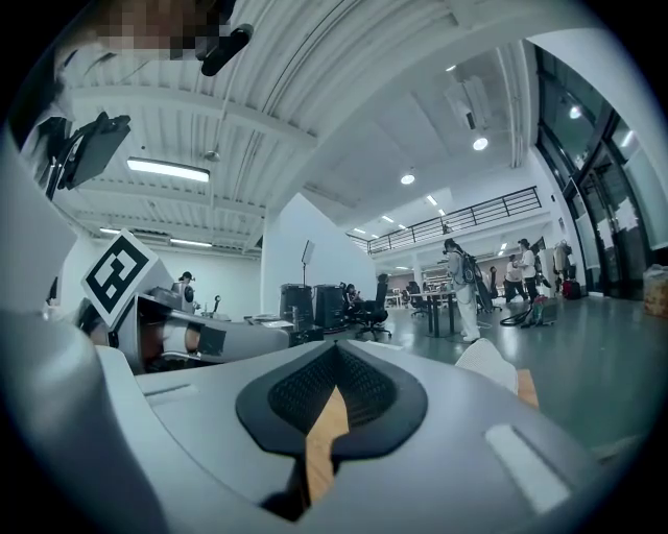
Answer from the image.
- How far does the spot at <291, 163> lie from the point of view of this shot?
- The spot at <291, 163> sits about 187 cm away.
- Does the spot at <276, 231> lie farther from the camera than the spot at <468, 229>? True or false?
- False
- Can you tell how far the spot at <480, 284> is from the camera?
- Somewhere near 171 cm.
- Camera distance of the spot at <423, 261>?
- The spot at <423, 261> sits about 603 cm away.
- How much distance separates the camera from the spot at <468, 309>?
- That's 178 cm.
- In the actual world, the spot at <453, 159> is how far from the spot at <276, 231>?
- Estimated: 647 cm.
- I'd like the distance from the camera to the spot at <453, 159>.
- 432 cm.
